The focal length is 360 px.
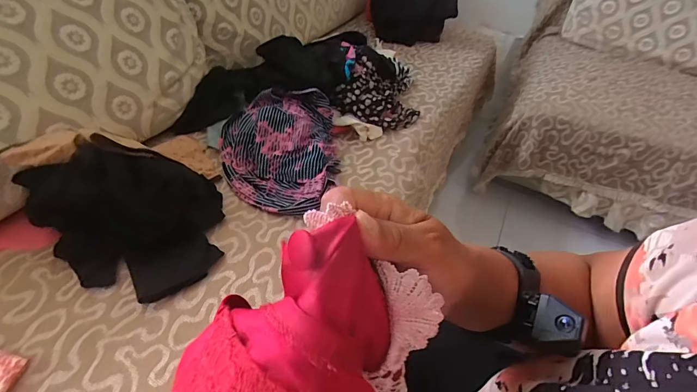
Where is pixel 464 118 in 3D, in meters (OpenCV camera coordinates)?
(0.384, -0.254, 1.182)

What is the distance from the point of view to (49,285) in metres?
0.506

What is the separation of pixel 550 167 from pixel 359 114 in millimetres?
659

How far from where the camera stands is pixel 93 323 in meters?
0.477

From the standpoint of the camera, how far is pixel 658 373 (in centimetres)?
20.2

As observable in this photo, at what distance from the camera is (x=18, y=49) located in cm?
55.6

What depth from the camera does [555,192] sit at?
3.773 ft

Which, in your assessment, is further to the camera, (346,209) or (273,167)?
(273,167)

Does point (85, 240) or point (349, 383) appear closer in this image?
point (349, 383)

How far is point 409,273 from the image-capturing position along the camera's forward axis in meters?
0.193

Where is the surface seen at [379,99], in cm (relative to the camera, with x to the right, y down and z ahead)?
(7.6, -23.2, 86.4)

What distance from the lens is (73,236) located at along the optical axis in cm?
52.0

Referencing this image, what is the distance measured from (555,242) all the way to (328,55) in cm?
96.5

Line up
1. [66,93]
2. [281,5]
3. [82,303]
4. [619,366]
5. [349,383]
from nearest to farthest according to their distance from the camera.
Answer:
[349,383]
[619,366]
[82,303]
[66,93]
[281,5]

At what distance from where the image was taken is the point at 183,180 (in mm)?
597

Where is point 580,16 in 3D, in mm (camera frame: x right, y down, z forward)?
(780, -606, 1206)

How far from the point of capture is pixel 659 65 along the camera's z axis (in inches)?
44.80

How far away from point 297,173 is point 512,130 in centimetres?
75.6

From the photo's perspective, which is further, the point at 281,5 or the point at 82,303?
the point at 281,5

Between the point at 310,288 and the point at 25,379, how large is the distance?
481 mm

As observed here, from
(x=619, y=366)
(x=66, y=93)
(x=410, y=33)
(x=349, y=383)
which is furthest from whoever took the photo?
(x=410, y=33)

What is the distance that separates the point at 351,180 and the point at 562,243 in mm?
877

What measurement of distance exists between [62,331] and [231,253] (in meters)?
0.229
